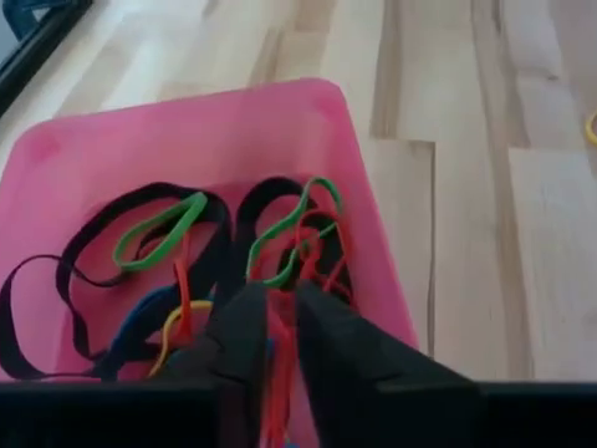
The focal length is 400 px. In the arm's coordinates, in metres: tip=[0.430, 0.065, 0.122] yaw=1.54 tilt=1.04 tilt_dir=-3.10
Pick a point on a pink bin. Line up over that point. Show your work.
Pink bin: at (213, 142)
Spot straight below the gripper: (293, 403)
Offset right in the picture ≈ -0.037 m
Offset up in the picture ≈ 0.150 m
Picture right, in the arm's axes = (cos(yaw), sin(yaw)) = (cos(1.54), sin(1.54)) = (0.031, 1.000)
Picture up, in the arm's axes = (-sin(yaw), cos(yaw)) = (-1.000, 0.031)
Move = offset right × picture right + offset up × picture up = -0.037 × (0.031, 1.000) + 0.150 × (-1.000, 0.031) = (-0.151, -0.032) m
Target = tip + move = (0.430, 0.065) + (-0.151, -0.032) = (0.279, 0.033) m
Length of the move = √((-0.151)² + (-0.032)²) = 0.154 m
Already lined up (within 0.02 m)? 0.154 ≥ 0.02, so no
